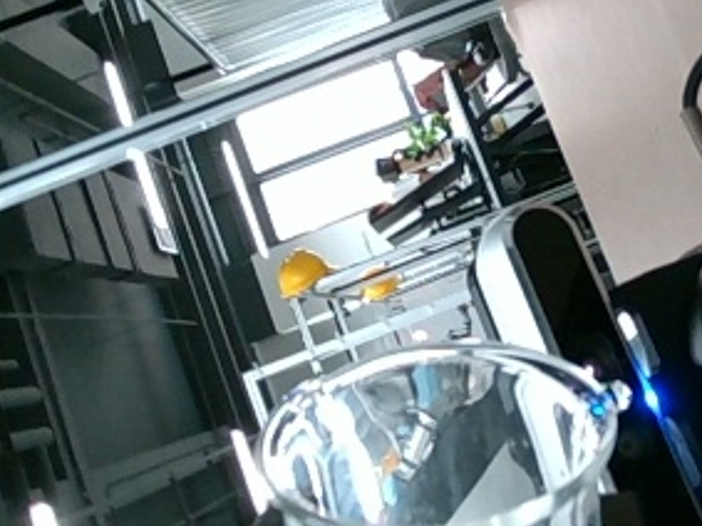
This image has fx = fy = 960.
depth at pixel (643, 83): 77.6 centimeters
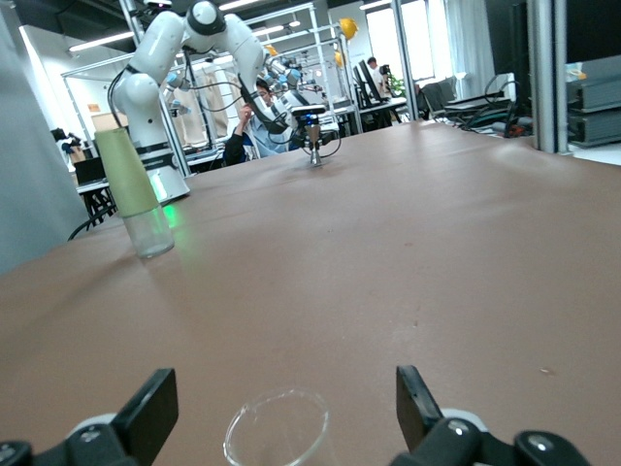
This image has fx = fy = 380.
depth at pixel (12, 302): 64.6 centimeters
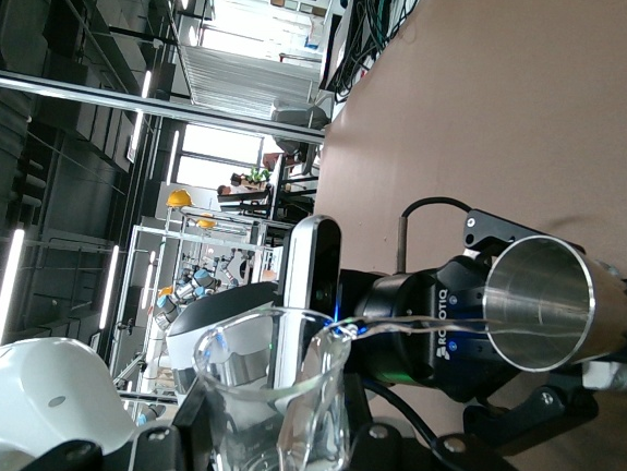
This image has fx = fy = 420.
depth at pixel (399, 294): 24.1 centimeters
